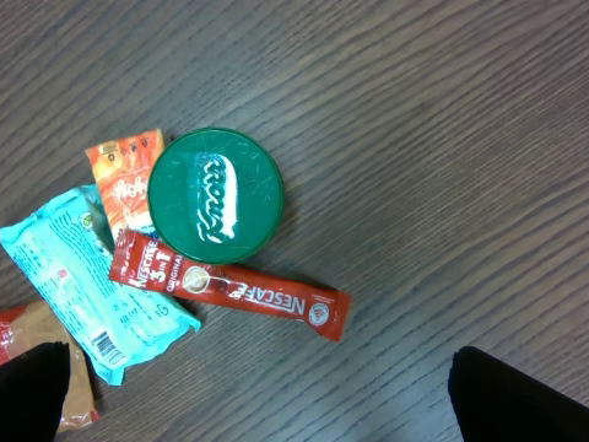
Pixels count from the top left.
Prompt: If a reach ended at the teal packet at pixel x=124, y=321 instead of the green lid, which way must the arm go to fix it, right or left?
Response: right

Prompt: If the teal packet at pixel x=124, y=321 were turned to face away from the green lid, which way would it face in the image, right or left?
Response: left

